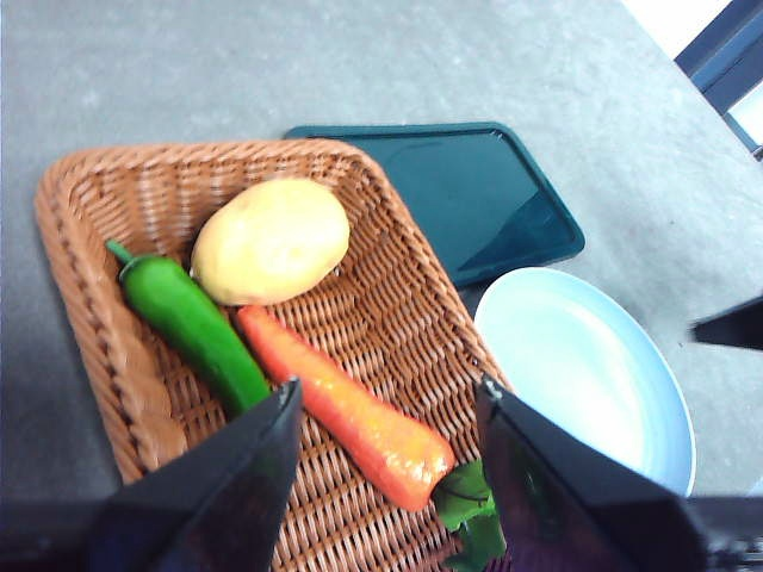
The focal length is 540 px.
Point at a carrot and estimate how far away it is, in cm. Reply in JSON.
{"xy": [351, 409], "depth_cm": 27.6}
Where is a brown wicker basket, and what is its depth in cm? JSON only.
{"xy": [394, 240], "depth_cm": 34.2}
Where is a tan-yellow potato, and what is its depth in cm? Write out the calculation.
Pixel: (272, 242)
Opposite edges: (207, 293), (334, 196)
Span in the image = sqrt((334 - 207)^2 + (293 - 196)^2) = 160 px
Real span: about 8.9 cm
Distance from the camera = focal length * real span / span in the image = 540 * 8.9 / 160 = 30.0 cm
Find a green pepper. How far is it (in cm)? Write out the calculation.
Pixel: (190, 324)
Opposite edges: (165, 339), (209, 298)
Span in the image = sqrt((209 - 165)^2 + (339 - 298)^2) = 60 px
Real span: about 2.9 cm
Distance from the camera = focal length * real span / span in the image = 540 * 2.9 / 60 = 26.1 cm
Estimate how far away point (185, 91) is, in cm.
40.3
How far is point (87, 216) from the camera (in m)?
0.26
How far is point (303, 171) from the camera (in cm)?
34.2
